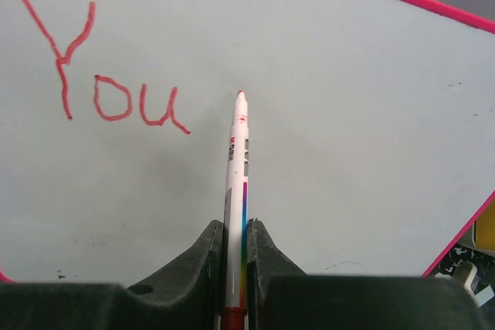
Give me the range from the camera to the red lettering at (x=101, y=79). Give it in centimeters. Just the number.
19.8

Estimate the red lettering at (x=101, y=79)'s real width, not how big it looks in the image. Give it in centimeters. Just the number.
2.2

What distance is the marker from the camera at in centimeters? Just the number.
13.8

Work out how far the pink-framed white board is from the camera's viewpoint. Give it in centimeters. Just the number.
22.9

